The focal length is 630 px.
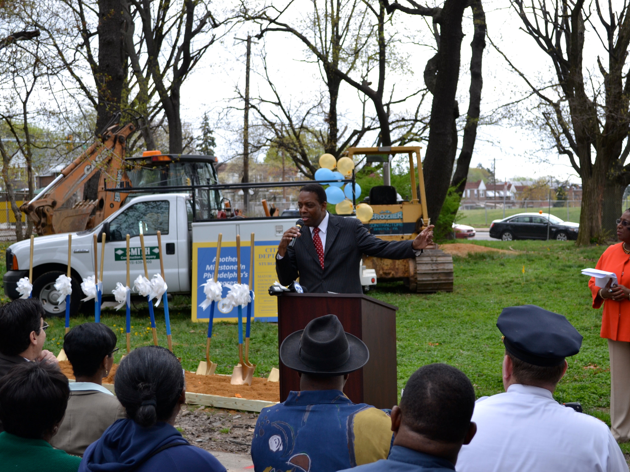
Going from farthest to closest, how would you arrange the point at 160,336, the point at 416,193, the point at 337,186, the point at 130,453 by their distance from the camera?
the point at 416,193 > the point at 337,186 > the point at 160,336 > the point at 130,453

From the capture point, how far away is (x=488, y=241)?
84.2 ft

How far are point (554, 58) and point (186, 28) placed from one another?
12.2 metres

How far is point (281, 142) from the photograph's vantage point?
25.4 metres

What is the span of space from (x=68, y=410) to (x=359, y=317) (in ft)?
5.01

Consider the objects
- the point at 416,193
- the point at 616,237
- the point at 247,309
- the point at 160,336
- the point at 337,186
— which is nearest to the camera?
the point at 247,309

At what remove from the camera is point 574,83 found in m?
19.7

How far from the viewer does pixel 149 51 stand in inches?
792

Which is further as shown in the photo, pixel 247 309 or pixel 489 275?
pixel 489 275

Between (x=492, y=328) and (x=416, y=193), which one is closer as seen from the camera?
(x=492, y=328)

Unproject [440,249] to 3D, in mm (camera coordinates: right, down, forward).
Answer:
(2871, 304, 14370)

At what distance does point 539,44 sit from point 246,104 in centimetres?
1126

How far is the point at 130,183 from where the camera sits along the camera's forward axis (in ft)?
43.1

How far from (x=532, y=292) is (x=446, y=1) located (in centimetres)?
622

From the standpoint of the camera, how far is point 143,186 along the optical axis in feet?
42.9

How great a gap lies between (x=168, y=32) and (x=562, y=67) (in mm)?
13346

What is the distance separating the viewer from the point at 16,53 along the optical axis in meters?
9.82

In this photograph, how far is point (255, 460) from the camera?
2.23m

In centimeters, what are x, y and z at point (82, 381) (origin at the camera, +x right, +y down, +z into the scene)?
(-107, 67, 291)

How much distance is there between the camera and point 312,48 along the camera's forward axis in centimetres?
2038

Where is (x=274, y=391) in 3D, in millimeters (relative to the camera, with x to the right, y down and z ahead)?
(-408, 1555, 6317)

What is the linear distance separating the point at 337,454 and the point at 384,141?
18.5m

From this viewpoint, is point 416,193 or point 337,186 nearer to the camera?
point 337,186
